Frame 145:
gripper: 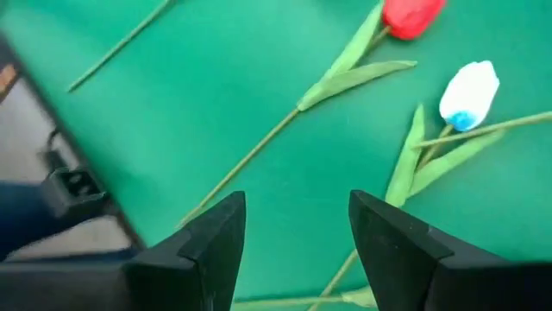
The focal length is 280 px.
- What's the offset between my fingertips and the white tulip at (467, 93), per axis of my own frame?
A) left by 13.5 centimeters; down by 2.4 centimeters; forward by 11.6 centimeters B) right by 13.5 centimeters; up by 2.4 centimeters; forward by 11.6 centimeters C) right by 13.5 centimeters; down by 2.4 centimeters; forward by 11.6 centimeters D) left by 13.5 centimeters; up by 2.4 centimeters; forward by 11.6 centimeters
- B)
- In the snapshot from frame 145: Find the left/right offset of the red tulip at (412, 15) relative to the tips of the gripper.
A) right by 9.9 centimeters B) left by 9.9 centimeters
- A)
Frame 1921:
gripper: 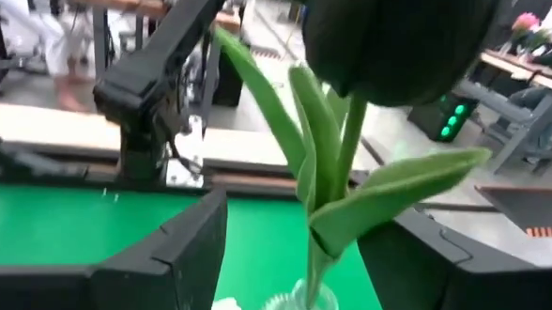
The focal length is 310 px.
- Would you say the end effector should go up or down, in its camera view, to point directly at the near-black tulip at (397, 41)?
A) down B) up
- B)
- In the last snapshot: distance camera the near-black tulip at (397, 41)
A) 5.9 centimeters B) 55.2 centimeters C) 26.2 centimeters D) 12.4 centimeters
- A)
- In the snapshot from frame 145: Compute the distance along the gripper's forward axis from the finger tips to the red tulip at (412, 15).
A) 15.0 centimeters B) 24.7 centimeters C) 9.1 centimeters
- A)
